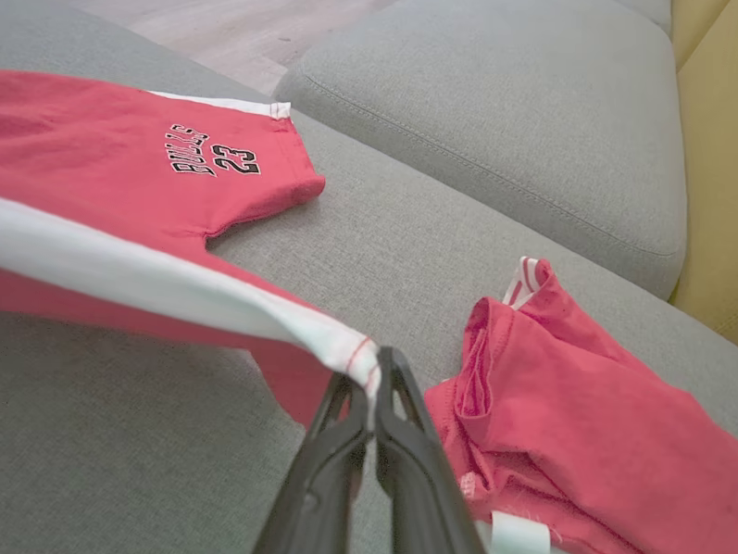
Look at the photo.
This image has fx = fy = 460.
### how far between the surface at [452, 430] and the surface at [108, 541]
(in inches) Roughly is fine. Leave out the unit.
6

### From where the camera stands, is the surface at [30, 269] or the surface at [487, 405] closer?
surface at [30, 269]

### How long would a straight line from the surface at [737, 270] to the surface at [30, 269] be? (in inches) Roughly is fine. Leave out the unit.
24

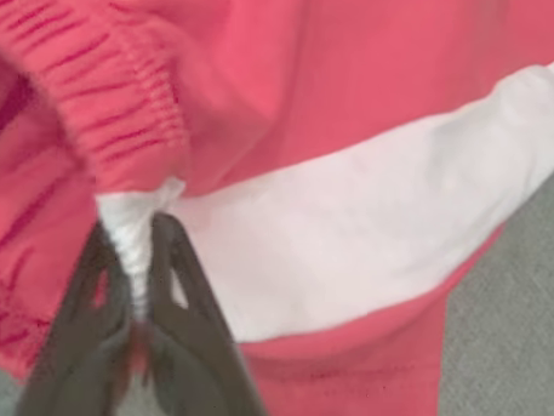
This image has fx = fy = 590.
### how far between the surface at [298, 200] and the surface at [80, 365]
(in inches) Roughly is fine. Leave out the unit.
3

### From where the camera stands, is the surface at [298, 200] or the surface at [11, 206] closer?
surface at [11, 206]

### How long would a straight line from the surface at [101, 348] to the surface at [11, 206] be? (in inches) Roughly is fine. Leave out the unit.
2

